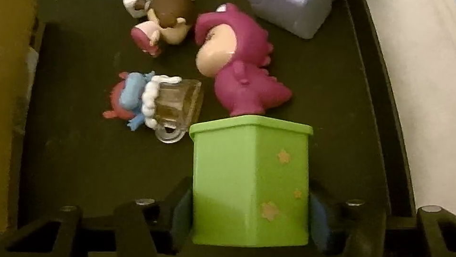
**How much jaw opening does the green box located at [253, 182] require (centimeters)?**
4.1 centimeters

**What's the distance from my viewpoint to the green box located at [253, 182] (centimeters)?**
11.1 centimeters

